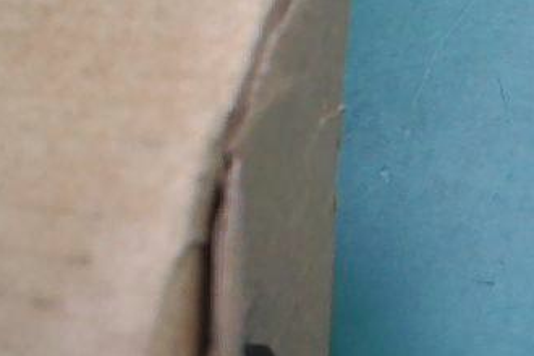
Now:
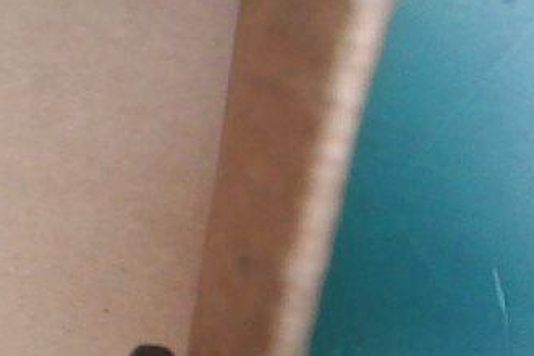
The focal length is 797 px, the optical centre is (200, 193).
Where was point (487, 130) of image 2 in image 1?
[489, 8]
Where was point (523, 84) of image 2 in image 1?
out of view
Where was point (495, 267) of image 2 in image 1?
[497, 79]
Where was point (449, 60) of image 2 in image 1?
out of view
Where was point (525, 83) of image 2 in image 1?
out of view
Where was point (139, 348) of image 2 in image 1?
on the gripper
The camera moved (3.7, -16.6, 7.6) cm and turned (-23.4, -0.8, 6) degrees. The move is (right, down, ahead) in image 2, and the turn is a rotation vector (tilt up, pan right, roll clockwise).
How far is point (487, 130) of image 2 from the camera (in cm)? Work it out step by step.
Match in image 1: (489, 8)
Lens distortion: small
Corrected for the turn = (489, 8) rotated by (23.4, 0.8, -6) degrees = (522, -439)
Shift in y = -439 - 130 = -569 px
Pixels from centre = -439 - 193 = -632 px
Depth = (focal length * move down - pixels from centre * move ahead) / shift = (797 * (-16.6) - (-632) * 7.6) / (-569) = (-13230.2 - (-4803.2)) / (-569) = -8427 / (-569) = 14.8 cm
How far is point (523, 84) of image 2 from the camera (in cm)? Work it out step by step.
Match in image 1: out of view, so can't triangulate
Depth ≈ 14.6 cm
